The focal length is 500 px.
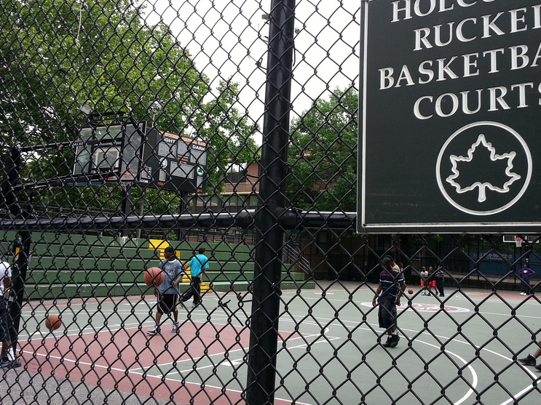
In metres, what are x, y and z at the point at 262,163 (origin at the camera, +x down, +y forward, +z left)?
(-0.14, 1.79, 0.03)

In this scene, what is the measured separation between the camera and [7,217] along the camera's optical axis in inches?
128

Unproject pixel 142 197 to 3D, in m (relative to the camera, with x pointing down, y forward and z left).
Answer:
(-0.03, 2.29, 0.56)

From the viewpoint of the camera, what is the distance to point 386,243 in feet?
5.93

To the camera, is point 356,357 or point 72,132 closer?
point 72,132

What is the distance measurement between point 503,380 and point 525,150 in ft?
24.0

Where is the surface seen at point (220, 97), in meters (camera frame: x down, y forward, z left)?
(-0.42, 2.01, 0.20)

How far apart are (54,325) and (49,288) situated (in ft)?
3.23

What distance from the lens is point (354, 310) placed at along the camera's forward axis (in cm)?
1594

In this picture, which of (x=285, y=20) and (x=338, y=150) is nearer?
(x=285, y=20)

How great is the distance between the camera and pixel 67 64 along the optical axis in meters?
11.3

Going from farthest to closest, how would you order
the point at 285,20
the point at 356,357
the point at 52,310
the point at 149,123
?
the point at 52,310 > the point at 356,357 > the point at 149,123 > the point at 285,20

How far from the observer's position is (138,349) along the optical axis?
31.4ft

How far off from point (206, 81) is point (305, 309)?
1515 cm

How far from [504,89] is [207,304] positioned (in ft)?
56.4

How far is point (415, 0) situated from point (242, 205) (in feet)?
2.98

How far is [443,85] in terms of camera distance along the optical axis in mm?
1424

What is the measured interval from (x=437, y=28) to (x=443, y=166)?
43 cm

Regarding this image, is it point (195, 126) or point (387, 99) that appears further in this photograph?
point (195, 126)

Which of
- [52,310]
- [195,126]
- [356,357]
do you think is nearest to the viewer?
[195,126]

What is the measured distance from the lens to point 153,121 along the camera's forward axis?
2482 mm

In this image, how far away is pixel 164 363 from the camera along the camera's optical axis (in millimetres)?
7869

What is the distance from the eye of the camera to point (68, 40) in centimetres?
1094
